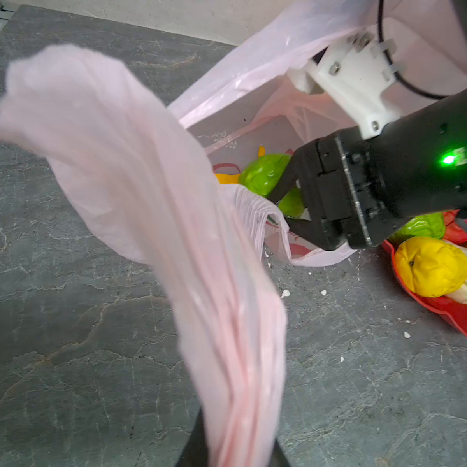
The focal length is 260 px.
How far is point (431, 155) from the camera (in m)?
0.13
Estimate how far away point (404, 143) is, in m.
0.14
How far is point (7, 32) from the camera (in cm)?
46.1
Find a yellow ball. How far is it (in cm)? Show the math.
Pixel: (432, 263)
Opposite edges: (424, 296), (437, 239)
Apparent size = √((437 − 424)² + (296 − 239)²) = 58 px
Physical size ≈ 6.3 cm
Distance from the camera = focal length × physical size / apparent size = 260 × 6.3 / 58 = 28.2 cm
